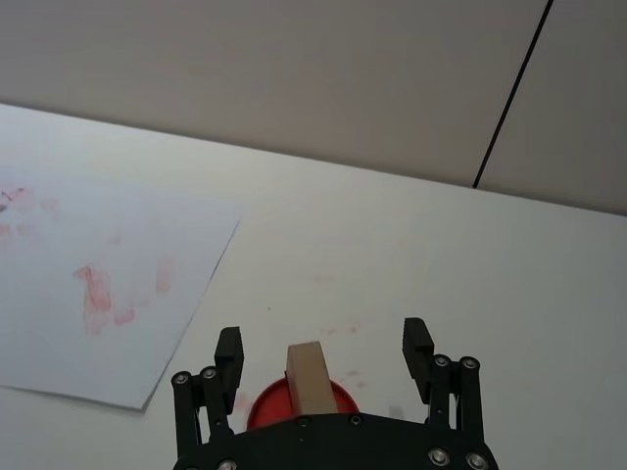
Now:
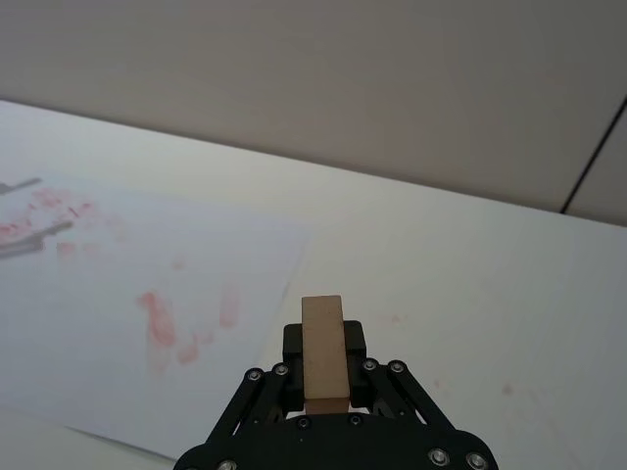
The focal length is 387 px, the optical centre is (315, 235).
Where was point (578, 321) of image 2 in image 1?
[479, 274]
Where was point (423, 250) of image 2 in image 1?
[347, 220]
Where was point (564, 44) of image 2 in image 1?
[457, 35]
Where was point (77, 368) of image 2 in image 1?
[12, 336]
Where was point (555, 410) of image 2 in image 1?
[455, 346]
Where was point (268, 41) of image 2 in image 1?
[199, 32]
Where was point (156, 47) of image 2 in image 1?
[89, 37]
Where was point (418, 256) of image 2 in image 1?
[342, 225]
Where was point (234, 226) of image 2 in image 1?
[170, 205]
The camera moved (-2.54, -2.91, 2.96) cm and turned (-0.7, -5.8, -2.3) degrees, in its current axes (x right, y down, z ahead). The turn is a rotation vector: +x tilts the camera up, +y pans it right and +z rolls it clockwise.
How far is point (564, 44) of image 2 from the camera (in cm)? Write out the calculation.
In image 1: (457, 35)
Lens distortion: small
With the camera's turn undone = (457, 35) rotated by (0.7, 5.8, 2.3) degrees = (513, 27)
Parallax in x = 513 - 564 = -51 px
Pixels from centre = 513 - 315 = 198 px
Depth = (focal length * move right - pixels from centre * move ahead) / parallax = (387 * (-2.54) - 198 * 2.96) / (-51) = (-982.98 - 586.08) / (-51) = -1569.06 / (-51) = 30.8 cm
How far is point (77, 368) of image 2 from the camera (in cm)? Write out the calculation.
In image 1: (12, 336)
Lens distortion: small
With the camera's turn undone = (12, 336) rotated by (0.7, 5.8, 2.3) degrees = (68, 314)
Parallax in y = 314 - 368 = -54 px
Pixels from centre = 314 - 235 = 79 px
Depth = (focal length * move down - pixels from centre * move ahead) / parallax = (387 * (-2.91) - 79 * 2.96) / (-54) = (-1126.17 - 233.84) / (-54) = -1360.01 / (-54) = 25.2 cm
